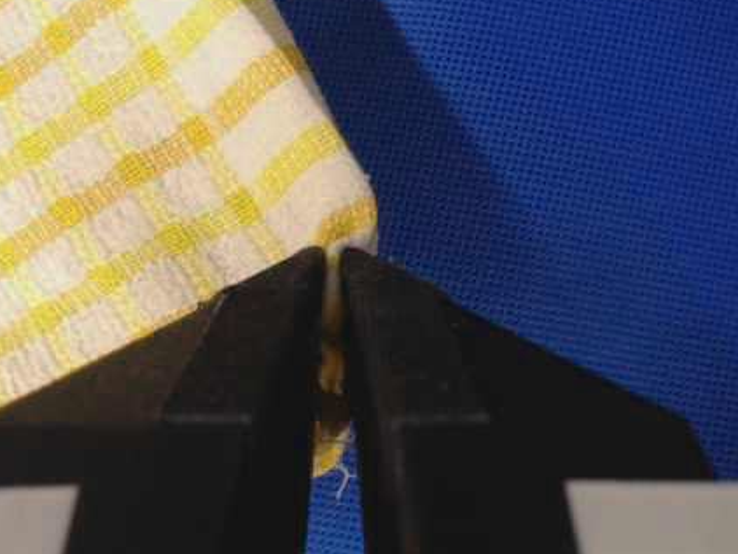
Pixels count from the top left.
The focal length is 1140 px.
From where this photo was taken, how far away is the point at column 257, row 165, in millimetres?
It's roughly 189 millimetres from the lens.
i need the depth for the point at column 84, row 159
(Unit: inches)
Roughly 7.8 inches from the viewpoint.
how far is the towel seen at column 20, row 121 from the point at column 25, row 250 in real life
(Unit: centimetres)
About 2.3 centimetres.
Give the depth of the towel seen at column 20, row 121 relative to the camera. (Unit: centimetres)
Looks like 20.0 centimetres.
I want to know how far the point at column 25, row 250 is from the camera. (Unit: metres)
That's 0.196 metres.
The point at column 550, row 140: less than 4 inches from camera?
No.
